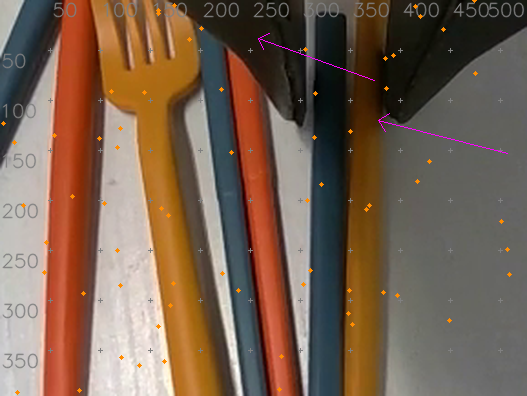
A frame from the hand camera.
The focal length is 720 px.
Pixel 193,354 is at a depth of 13.4 centimeters.
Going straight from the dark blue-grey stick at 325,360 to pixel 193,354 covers 2.4 centimeters.
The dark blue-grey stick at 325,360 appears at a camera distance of 13.1 centimeters.
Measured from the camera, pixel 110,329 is 14.3 centimeters away.
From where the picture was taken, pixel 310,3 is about 16.1 centimeters away.
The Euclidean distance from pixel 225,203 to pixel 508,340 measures 6.0 centimeters.
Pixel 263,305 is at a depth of 13.8 centimeters.
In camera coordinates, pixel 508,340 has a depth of 12.7 centimeters.
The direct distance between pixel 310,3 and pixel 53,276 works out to 8.1 centimeters.
